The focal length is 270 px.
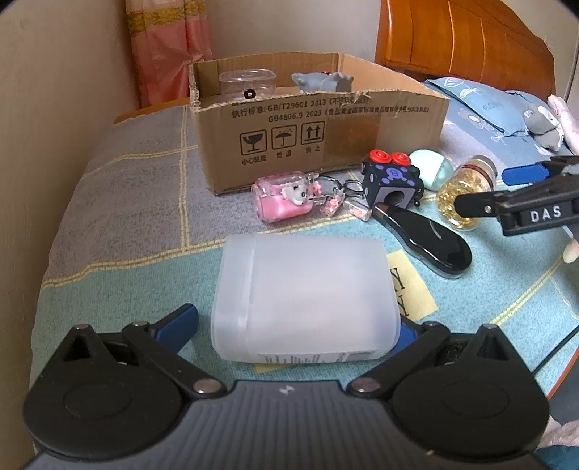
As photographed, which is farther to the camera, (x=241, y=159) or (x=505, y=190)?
(x=241, y=159)

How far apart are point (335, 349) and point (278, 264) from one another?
1.80 inches

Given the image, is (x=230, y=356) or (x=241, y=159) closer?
(x=230, y=356)

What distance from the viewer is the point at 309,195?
0.637 feet

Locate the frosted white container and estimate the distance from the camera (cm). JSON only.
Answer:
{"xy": [304, 296], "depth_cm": 11.4}

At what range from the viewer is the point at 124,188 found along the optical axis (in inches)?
8.80

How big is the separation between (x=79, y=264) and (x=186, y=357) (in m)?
0.122

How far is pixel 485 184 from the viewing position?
17.4cm

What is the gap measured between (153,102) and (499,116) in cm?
114.4

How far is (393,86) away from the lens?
287mm

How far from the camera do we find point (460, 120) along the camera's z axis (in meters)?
0.669

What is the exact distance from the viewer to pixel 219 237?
0.188 m

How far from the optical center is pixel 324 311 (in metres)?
0.111

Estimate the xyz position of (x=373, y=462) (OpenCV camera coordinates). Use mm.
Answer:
(16, 40, 35)

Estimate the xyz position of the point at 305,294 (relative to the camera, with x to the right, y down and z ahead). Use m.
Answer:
(0.008, 0.022, 0.114)

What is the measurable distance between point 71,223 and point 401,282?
27.9 centimetres

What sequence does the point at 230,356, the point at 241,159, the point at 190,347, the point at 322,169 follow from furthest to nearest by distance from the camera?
the point at 322,169
the point at 241,159
the point at 190,347
the point at 230,356

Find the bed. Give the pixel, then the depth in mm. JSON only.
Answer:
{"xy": [138, 202], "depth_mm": 210}

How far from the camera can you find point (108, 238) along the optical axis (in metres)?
0.183
